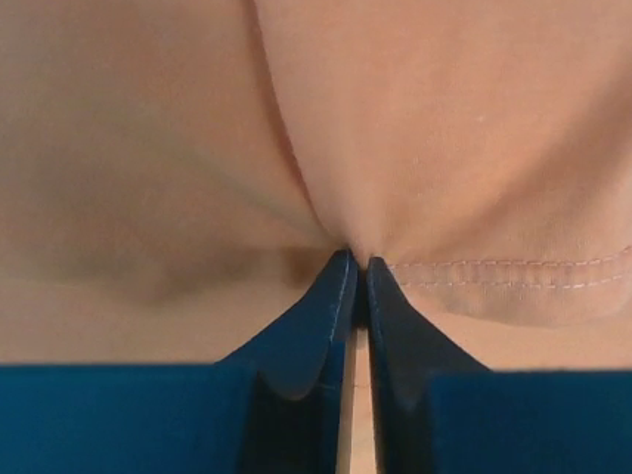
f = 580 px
viewer distance to the point at <446, 276> ... 15.0 centimetres.
which nearer the point at <42, 226> vs the point at <73, 16> ... The point at <73, 16>.
further back: the point at <514, 242> or the point at <301, 107> ... The point at <514, 242>.
the point at <301, 107> to the point at <446, 276> straight line ... 5.9 centimetres.
